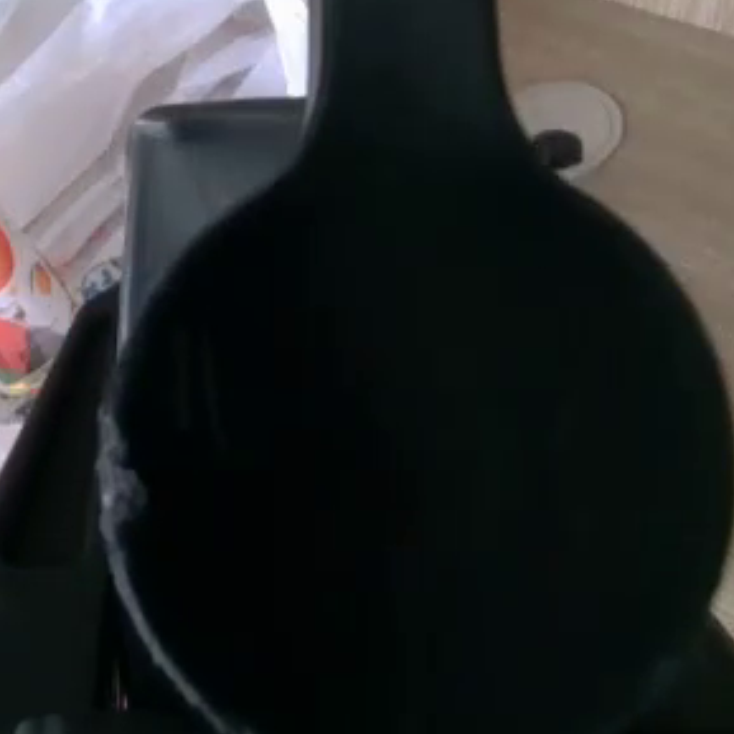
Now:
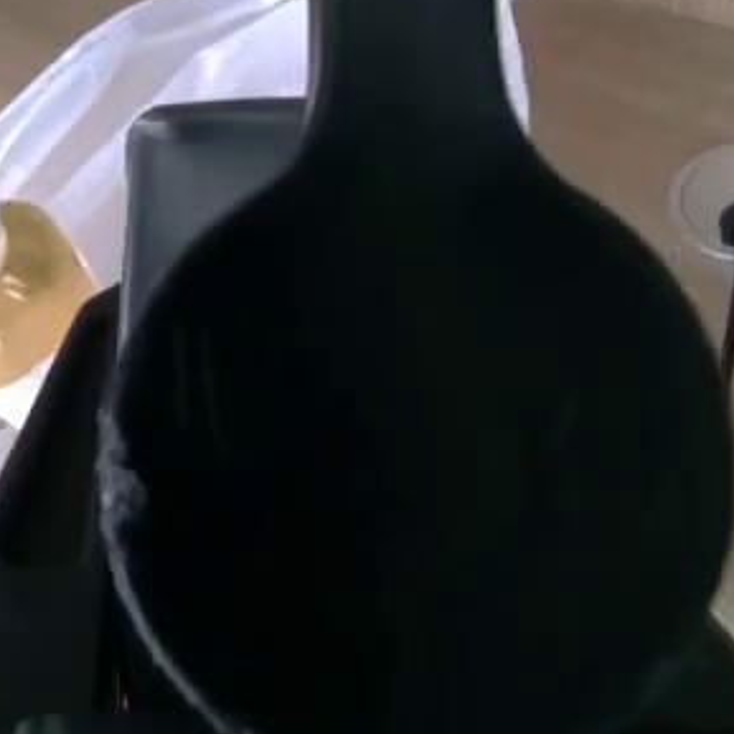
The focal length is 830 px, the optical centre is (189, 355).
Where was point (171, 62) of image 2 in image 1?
[60, 8]
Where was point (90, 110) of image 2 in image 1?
out of view
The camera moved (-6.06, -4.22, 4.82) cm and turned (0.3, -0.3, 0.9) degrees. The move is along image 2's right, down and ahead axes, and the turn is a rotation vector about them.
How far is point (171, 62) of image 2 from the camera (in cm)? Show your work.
Match in image 1: (60, 8)
Lens distortion: small
With the camera's turn undone = (60, 8) rotated by (-0.3, 0.3, -0.9) degrees = (59, 15)
Disparity in x = 59 - 171 = -112 px
Pixels from centre = 59 - 189 = -130 px
Depth = (focal length * move right - pixels from centre * move ahead) / disparity = (830 * (-6.06) - (-130) * 4.82) / (-112) = (-5029.8 - (-626.6)) / (-112) = -4403.2 / (-112) = 39.3 cm
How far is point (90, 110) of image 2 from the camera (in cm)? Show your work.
Match in image 1: out of view, so can't triangulate
Estimated depth: about 39.3 cm
